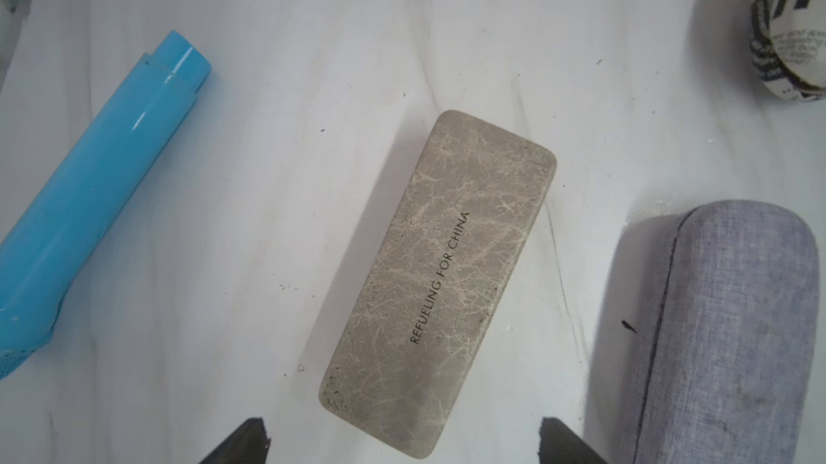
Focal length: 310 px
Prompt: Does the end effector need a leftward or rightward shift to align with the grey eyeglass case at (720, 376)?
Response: right

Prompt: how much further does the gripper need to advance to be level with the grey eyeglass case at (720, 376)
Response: around 1.5 inches

